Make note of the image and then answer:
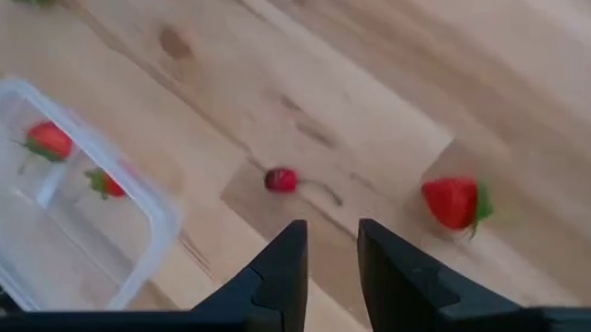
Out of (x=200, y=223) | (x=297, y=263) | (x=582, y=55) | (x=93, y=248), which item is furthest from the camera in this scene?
(x=93, y=248)

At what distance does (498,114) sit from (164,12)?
24.8cm

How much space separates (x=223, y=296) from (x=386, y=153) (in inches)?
7.62

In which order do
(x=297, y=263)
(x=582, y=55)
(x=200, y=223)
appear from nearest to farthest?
(x=297, y=263) → (x=582, y=55) → (x=200, y=223)

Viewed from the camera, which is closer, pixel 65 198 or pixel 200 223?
pixel 200 223

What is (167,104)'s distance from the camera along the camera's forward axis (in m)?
0.284

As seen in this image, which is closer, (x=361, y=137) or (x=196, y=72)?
(x=361, y=137)

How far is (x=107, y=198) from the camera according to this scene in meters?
0.297

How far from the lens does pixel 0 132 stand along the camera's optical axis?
0.909 feet

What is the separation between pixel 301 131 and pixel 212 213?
0.091 meters

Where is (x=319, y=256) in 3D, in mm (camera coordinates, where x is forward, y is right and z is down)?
(252, 17, 62)

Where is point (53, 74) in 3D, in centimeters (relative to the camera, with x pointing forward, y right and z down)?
(31.4, -20.6, -7.7)

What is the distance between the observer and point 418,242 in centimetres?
23.5

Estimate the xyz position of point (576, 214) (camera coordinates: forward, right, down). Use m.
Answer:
(0.210, 0.166, 0.028)

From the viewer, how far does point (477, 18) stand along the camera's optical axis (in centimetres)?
22.4

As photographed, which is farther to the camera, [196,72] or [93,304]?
[93,304]

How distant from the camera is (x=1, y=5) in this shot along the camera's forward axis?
1.082 ft

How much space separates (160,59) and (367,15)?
0.159 meters

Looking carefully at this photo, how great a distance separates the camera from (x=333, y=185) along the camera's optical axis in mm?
249

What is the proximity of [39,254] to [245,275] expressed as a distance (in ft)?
1.078

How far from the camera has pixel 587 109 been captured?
0.209m

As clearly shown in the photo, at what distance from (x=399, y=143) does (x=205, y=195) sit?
145mm

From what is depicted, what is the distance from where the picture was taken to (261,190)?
263 millimetres
